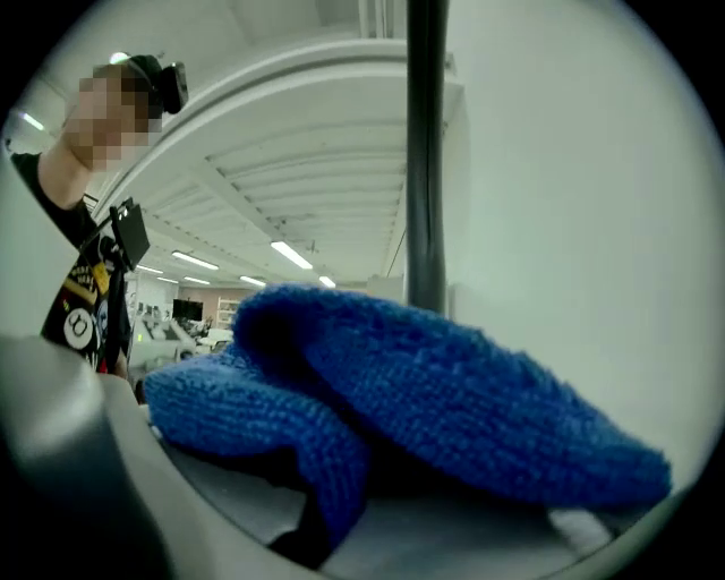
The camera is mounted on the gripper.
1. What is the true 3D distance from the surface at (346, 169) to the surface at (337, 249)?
around 1.89 meters
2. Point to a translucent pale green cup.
translucent pale green cup not visible
